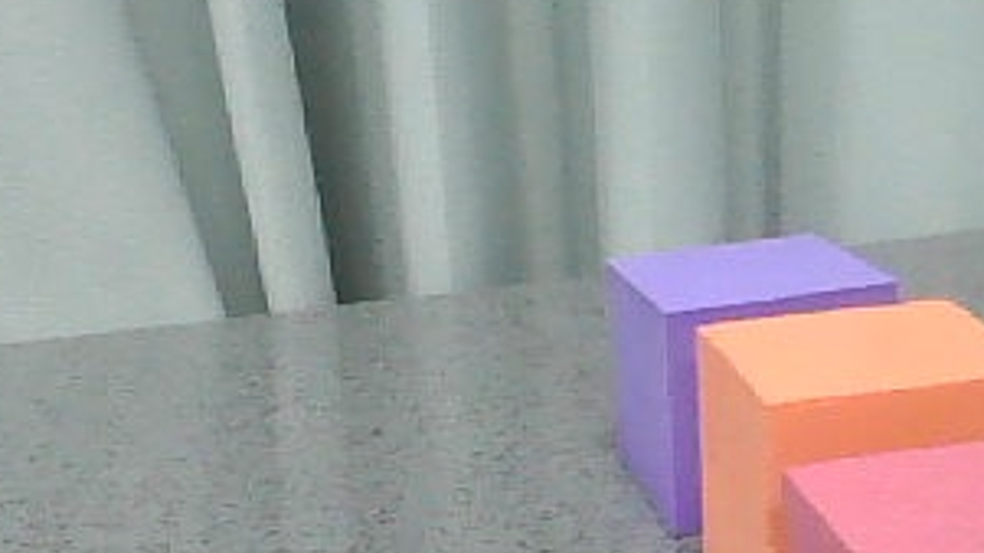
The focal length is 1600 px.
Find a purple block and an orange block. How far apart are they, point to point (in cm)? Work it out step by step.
Purple block: pixel (668, 292), depth ≈ 40.3 cm
Orange block: pixel (871, 377), depth ≈ 32.1 cm
Gap in the image plane ≈ 4.0 cm
Depth gap = 40.3 - 32.1 = 8.2 cm
Distance = √(gap in the image plane² + depth gap²) = √(4.0² + 8.2²) = 9.1 cm
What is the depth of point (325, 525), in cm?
42.9
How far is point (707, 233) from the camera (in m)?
0.66
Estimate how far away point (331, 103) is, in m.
0.64
